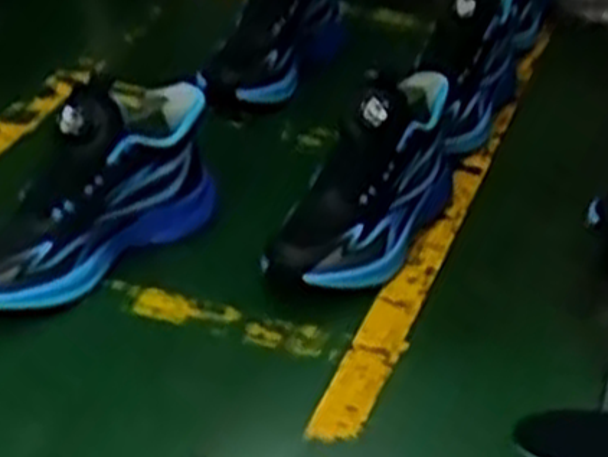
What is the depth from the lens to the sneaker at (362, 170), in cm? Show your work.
Edge pixels: (442, 73), (311, 286)
Real size parallel to the image plane ≈ 20.8 cm
Size in pixels = sqrt((442 - 311)^2 + (286 - 73)^2) = 250 px
Focal length ≈ 1090 px
Depth = focal length * real size / size in pixels = 1090 * 20.8 / 250 = 90.7 cm
